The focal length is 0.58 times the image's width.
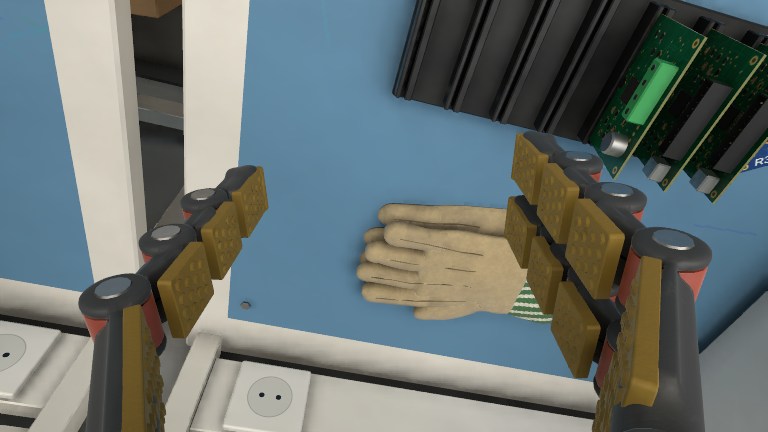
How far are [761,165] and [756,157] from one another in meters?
0.012

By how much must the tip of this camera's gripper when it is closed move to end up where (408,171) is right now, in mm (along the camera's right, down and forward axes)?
(22, -36, 254)

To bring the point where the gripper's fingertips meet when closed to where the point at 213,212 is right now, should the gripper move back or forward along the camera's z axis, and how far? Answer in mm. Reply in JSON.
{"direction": "back", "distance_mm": 28}

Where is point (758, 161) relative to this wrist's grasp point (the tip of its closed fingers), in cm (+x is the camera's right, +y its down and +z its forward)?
(33.4, -4.3, 23.9)

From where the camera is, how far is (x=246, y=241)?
0.477 meters

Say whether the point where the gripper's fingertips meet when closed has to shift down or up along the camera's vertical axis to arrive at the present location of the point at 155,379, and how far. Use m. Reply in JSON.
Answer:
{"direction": "down", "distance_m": 0.038}

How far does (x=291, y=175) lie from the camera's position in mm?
428

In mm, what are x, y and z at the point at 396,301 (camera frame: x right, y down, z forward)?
(13, 92, 491)

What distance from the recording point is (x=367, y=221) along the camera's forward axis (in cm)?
45.8

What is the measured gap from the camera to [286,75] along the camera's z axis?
37.2cm

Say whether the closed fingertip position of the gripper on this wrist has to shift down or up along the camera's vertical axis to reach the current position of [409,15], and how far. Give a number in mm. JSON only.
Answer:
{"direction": "up", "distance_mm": 145}

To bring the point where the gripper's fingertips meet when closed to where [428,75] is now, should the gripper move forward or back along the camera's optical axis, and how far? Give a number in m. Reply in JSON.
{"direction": "forward", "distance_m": 0.193}

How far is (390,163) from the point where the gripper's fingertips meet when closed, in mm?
253

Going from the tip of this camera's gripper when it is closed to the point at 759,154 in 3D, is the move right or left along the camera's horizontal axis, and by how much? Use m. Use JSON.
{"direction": "right", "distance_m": 0.332}

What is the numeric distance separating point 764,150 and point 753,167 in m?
0.017

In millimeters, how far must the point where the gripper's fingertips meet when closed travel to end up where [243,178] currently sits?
53

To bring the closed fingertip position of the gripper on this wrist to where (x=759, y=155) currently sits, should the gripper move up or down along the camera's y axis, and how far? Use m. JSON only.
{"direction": "up", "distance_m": 0.048}

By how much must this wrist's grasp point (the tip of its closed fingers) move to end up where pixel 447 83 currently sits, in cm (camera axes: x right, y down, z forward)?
(5.0, -10.1, 19.6)

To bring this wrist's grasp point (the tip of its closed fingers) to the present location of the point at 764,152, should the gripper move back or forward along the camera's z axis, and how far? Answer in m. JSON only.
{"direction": "forward", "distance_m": 0.234}
